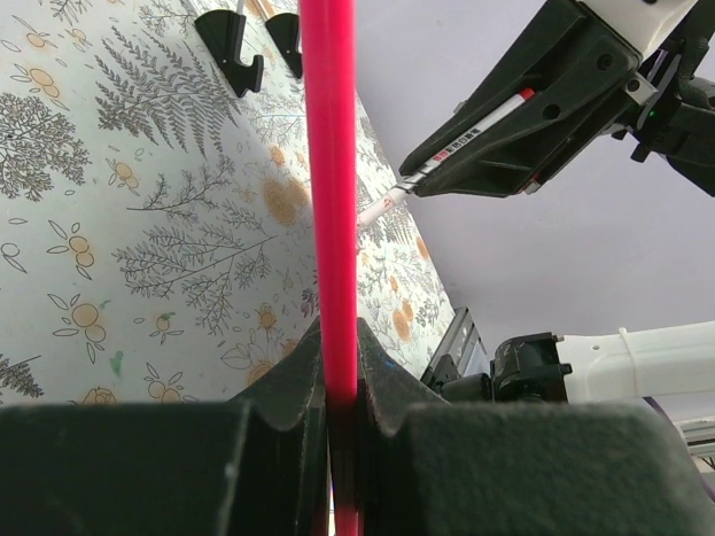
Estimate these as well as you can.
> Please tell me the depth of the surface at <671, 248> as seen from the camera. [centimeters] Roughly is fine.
Somewhere near 68 cm.
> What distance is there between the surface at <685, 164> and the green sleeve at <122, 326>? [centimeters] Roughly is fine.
I don't see any green sleeve in this image.
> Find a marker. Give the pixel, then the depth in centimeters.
<467, 134>, 25 cm
